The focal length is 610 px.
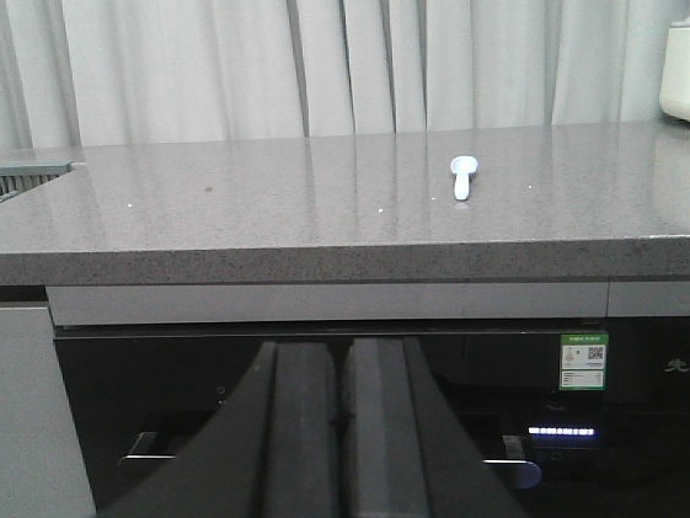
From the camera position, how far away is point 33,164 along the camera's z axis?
3.734 ft

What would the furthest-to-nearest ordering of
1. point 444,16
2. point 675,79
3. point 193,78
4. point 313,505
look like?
point 193,78 > point 444,16 > point 675,79 > point 313,505

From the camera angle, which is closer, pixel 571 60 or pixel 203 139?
pixel 571 60

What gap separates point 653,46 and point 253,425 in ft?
3.993

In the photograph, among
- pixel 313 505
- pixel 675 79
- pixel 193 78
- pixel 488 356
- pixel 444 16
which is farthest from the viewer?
pixel 193 78

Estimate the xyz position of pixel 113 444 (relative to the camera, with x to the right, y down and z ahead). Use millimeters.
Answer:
(-268, 215, 718)

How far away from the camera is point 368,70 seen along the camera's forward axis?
115.5 cm

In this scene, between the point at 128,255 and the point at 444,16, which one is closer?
the point at 128,255

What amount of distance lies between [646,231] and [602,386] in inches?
6.68

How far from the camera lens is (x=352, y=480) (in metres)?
0.080

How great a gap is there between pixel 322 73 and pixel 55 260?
690 millimetres

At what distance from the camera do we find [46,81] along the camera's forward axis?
4.078ft

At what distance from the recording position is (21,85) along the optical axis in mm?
1251

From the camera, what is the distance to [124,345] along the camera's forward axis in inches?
26.26

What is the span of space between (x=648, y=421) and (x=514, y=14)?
0.762 metres

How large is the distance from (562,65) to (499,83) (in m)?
0.114

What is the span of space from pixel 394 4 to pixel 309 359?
1112mm

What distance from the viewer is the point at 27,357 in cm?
68.1

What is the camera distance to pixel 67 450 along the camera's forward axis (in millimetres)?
726

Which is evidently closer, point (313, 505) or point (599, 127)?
point (313, 505)

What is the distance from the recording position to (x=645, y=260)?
582 mm

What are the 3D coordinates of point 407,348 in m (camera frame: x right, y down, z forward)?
(0.011, 0.016, 0.109)

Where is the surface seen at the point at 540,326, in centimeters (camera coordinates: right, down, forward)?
(19.9, 6.9, 62.5)
